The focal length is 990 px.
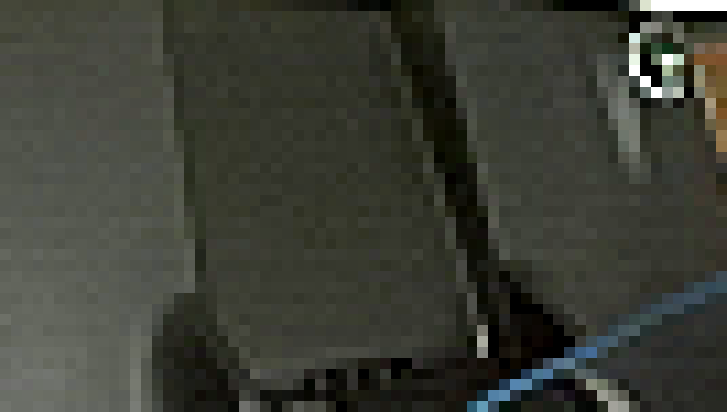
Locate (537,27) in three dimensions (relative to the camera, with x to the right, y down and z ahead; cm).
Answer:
(11.8, -12.4, 67.8)

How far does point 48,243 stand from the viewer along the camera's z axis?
48.1 centimetres

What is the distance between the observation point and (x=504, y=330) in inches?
23.93

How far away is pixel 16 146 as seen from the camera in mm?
483

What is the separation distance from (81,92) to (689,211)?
0.431 meters

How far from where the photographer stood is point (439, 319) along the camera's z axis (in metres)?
0.615

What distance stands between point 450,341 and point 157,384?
200mm

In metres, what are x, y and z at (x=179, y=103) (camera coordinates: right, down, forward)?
(-0.108, -0.060, 0.568)

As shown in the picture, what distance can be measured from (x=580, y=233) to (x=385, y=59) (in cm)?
16.9

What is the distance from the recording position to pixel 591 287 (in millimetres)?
642

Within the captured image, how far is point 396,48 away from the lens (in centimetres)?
66.3

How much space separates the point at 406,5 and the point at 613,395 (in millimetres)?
289

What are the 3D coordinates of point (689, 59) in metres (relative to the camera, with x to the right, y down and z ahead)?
(0.239, -0.110, 0.741)

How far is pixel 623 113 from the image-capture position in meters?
0.697

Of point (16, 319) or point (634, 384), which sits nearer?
point (16, 319)

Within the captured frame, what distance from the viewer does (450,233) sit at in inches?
24.82

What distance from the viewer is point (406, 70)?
0.658 meters

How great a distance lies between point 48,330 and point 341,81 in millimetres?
256

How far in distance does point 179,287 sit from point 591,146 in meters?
0.311
